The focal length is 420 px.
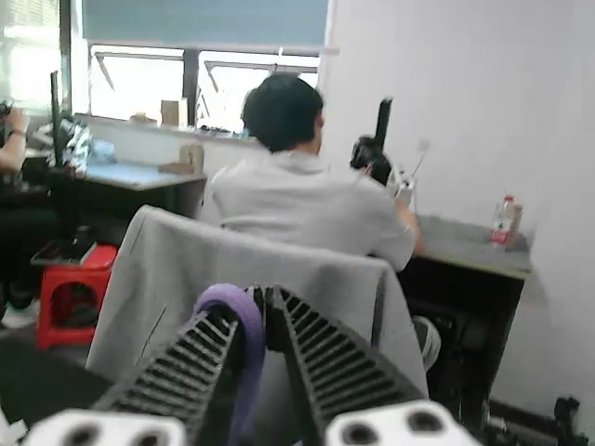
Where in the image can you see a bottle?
(506,218)

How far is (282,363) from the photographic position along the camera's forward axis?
0.66m

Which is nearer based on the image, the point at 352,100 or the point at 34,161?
the point at 34,161

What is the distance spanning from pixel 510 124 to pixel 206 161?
1.32 meters

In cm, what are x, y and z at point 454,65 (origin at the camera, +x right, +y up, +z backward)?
(63.9, 60.2, -165.5)

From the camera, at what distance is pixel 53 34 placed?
2.14 m

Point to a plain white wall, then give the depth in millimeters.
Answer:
[445,111], 1694 millimeters

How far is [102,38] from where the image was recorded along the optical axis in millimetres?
2198

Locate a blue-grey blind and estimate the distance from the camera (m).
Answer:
[205,18], 2.010 m

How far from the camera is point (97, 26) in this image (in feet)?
7.18

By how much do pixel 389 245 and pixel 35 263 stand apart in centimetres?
118.1

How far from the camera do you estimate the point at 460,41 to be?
1634mm

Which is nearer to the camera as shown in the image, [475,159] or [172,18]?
[475,159]

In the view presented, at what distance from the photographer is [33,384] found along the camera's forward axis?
23.83 inches

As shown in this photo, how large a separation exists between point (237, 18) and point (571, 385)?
2030mm

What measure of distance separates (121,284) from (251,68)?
1507mm

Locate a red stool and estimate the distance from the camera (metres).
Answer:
[65, 293], 1.544 metres

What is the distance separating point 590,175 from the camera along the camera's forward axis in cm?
139.4

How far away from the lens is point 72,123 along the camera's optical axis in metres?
1.73

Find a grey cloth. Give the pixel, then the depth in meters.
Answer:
(186, 269), 0.713 meters

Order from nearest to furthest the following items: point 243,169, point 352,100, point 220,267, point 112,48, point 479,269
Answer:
point 220,267 → point 243,169 → point 479,269 → point 352,100 → point 112,48

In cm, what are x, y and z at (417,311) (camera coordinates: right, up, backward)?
(52.3, -38.4, -173.9)
